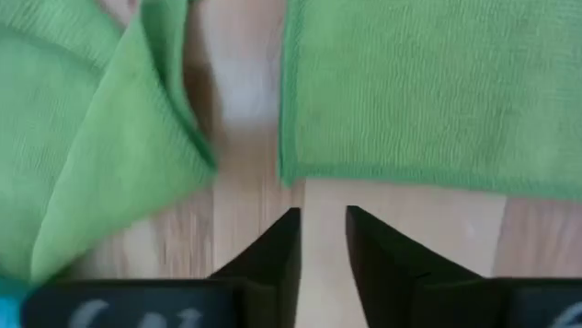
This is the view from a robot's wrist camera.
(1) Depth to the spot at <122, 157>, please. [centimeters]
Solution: Depth: 12.0 centimeters.
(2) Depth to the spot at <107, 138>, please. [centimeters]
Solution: Depth: 11.9 centimeters.
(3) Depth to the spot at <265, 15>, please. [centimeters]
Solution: Depth: 12.2 centimeters.
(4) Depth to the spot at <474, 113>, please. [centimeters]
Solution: Depth: 11.8 centimeters.
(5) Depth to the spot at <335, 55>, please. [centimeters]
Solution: Depth: 12.1 centimeters.
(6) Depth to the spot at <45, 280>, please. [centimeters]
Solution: Depth: 15.0 centimeters.
